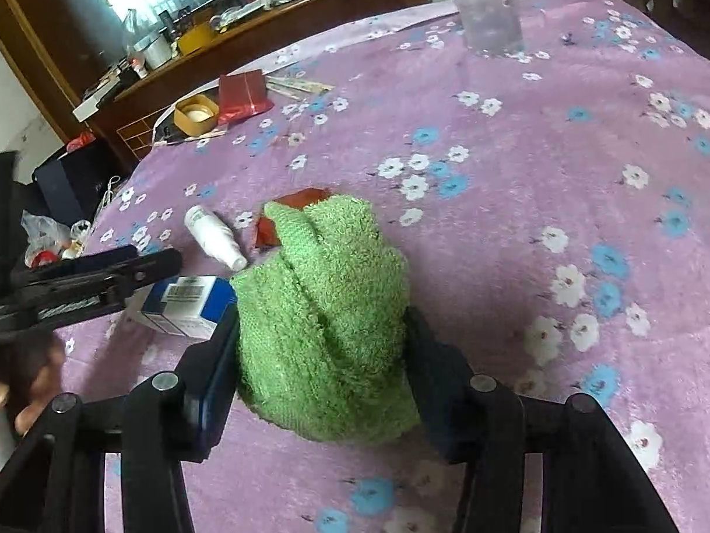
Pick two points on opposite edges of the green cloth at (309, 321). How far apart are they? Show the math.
Physical span ~ 5.0 cm
Endpoints: (240, 327), (402, 315)
Span in pixels = sqrt((402 - 240)**2 + (327 - 315)**2) = 162 px
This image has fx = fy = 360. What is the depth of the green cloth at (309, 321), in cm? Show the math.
Distance = focal length * physical span / span in pixels = 360 * 5.0 / 162 = 11.1 cm
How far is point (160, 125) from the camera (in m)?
0.63
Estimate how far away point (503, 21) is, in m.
0.35
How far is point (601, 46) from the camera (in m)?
0.30
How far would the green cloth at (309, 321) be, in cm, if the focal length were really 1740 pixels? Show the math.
Distance = focal length * physical span / span in pixels = 1740 * 5.0 / 162 = 53.7 cm
